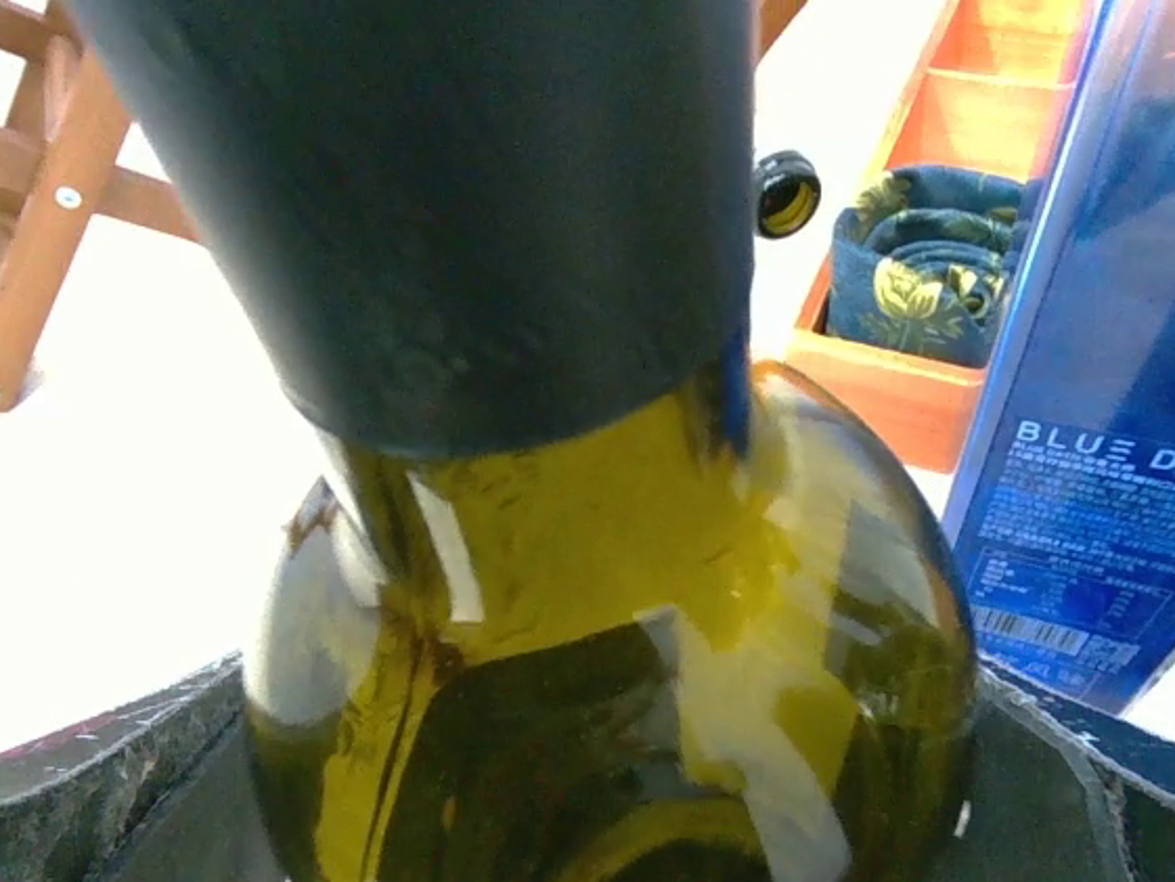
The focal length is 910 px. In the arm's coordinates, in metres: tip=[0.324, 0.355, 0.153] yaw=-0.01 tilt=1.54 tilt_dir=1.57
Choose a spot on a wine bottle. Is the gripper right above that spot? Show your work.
Wine bottle: pixel (610, 675)
Where the gripper would land: (669, 878)
Gap right in the picture ≈ 0.007 m (measured parallel to the ground, though from here the point appears left of the landing spot)
Gap up in the picture ≈ -0.039 m (measured parallel to the ground, though from here the point appears above the landing spot)
Picture right, in the arm's axes = (cos(yaw), sin(yaw)) = (cos(-0.01), sin(-0.01)) = (1.000, -0.010)
Picture up, in the arm's axes = (-sin(yaw), cos(yaw)) = (0.010, 1.000)
Move = gap right × picture right + gap up × picture up = 0.007 × (1.000, -0.010) + (-0.039) × (0.010, 1.000) = (0.007, -0.039) m
Goal = tip + move = (0.324, 0.355) + (0.007, -0.039) = (0.331, 0.316) m
Distance to move = √(0.007² + (-0.039)²) = 0.040 m
Lined up (within 0.02 m)? 0.040 ≥ 0.02, so no
